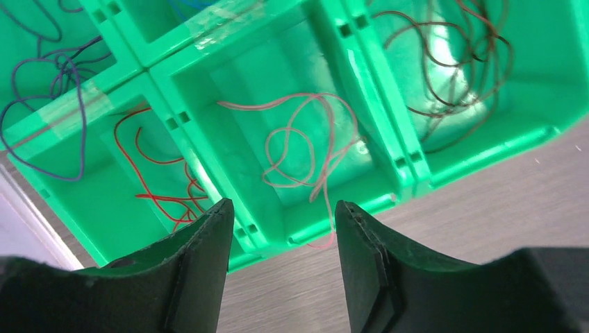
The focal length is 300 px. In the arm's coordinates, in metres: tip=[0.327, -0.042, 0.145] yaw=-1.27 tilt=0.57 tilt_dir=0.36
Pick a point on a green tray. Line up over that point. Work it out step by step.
Green tray: pixel (293, 53)
Where the gripper would land: (295, 145)
Error right in the image ~ -0.002 m
Error up in the image ~ 0.077 m
Image right, in the arm's axes = (cos(yaw), sin(yaw)) = (cos(-1.27), sin(-1.27)) = (0.296, -0.955)
Image up, in the arm's axes = (-sin(yaw), cos(yaw)) = (0.955, 0.296)
Move = error right * image right + error up * image up = -0.002 * (0.296, -0.955) + 0.077 * (0.955, 0.296) = (0.073, 0.025) m
Target = tip + move = (0.327, -0.042) + (0.073, 0.025) = (0.400, -0.017) m
Length of the move = sqrt(0.073**2 + 0.025**2) = 0.077 m
Lined up to begin with (within 0.02 m)? 0.077 >= 0.02, so no
